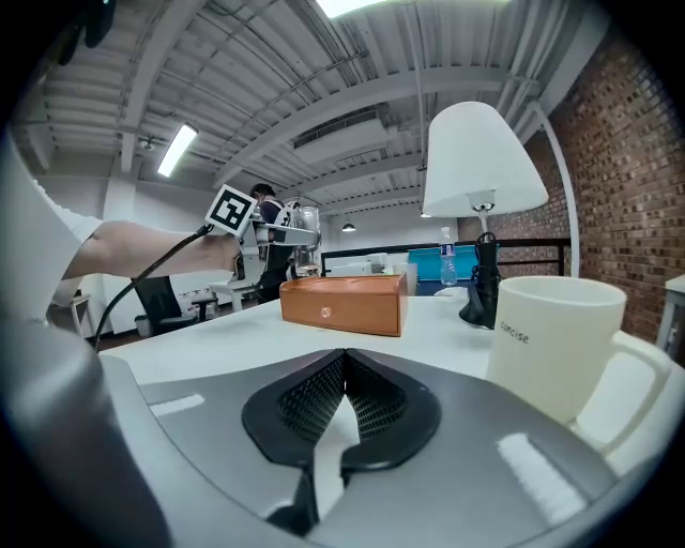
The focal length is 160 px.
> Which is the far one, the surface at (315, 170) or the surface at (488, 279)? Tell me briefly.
The surface at (315, 170), I'd say.
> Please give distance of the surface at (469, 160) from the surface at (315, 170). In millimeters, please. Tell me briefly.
About 3937 millimeters.
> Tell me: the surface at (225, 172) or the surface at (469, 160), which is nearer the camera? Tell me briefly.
The nearer one is the surface at (469, 160).
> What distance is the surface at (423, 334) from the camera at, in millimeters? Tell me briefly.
I'd say 224 millimeters.
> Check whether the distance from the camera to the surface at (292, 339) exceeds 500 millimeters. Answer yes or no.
no
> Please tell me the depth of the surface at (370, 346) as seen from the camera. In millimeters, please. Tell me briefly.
It's about 212 millimeters away.
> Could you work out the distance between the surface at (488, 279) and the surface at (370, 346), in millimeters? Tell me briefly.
Somewhere around 230 millimeters.
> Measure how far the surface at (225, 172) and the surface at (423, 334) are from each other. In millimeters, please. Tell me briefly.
About 3886 millimeters apart.
